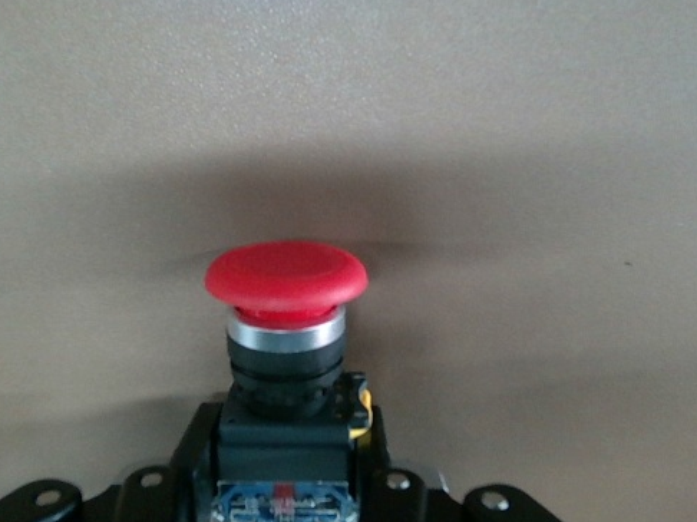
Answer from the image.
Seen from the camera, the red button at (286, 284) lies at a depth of 13 cm.
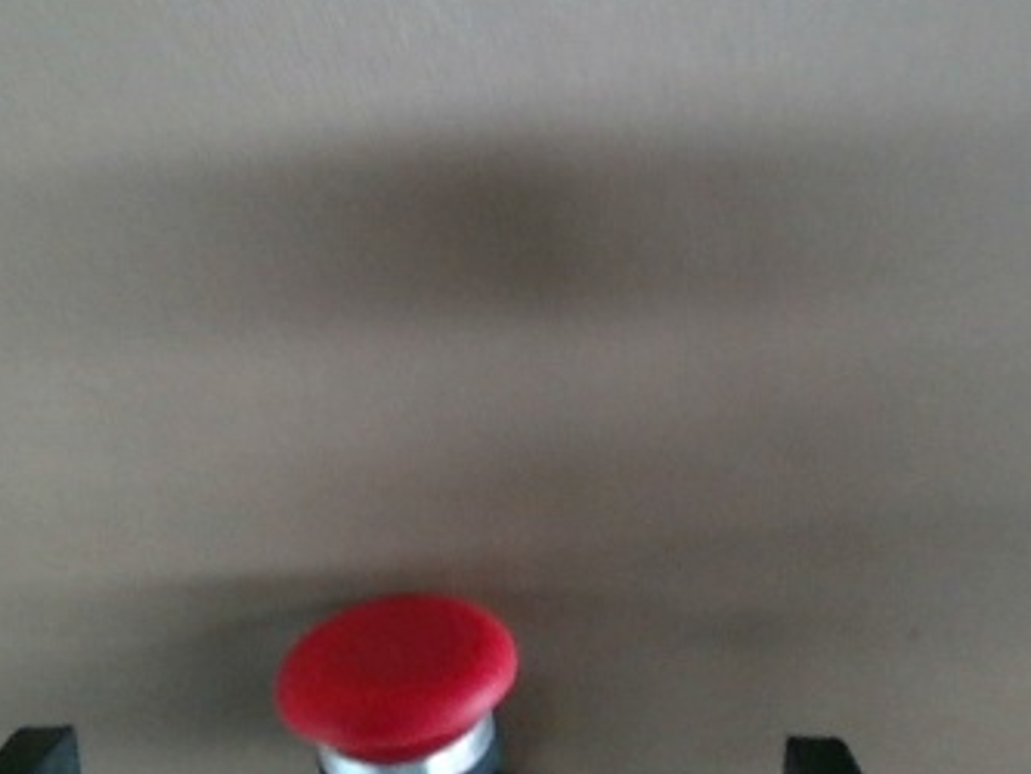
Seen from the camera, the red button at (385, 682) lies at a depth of 19 cm.
